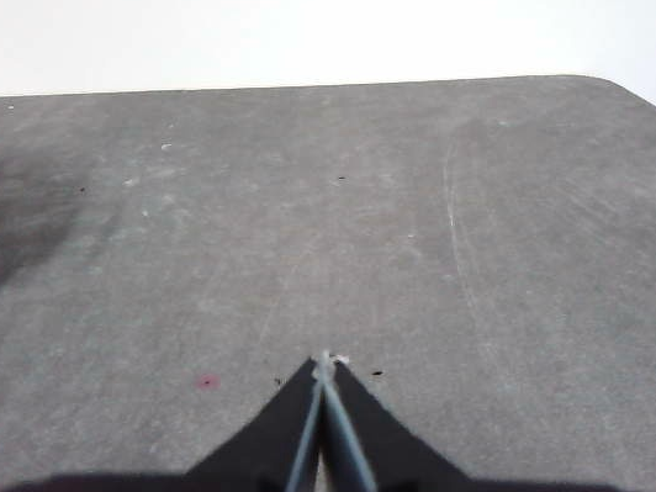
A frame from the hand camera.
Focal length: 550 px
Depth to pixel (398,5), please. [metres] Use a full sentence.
The distance between the lens and pixel (398,5) is 0.678 m.
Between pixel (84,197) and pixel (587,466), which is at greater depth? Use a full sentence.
Ranking pixel (84,197) and pixel (587,466) by depth, the farther comes out as pixel (84,197).
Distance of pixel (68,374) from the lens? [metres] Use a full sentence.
The distance between the lens and pixel (68,374) is 0.295 m.
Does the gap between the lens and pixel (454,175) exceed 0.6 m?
No
